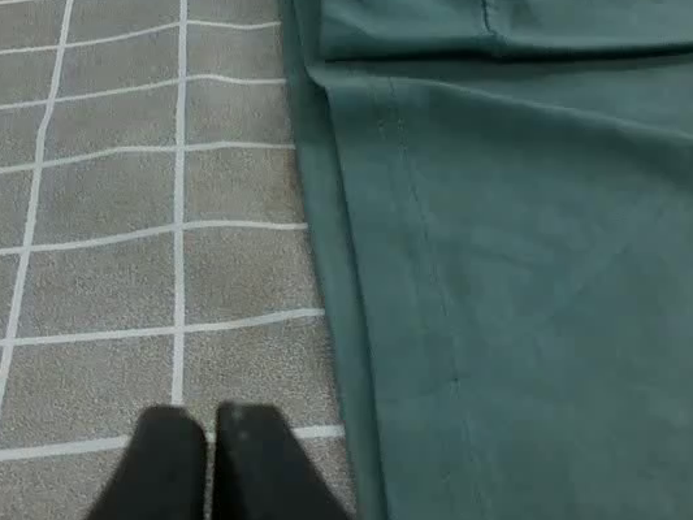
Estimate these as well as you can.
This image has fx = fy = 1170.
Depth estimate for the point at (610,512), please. approx. 10.7 inches
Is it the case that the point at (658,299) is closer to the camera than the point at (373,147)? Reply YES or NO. YES
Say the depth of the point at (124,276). approx. 13.1 inches
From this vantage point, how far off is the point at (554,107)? approx. 14.9 inches
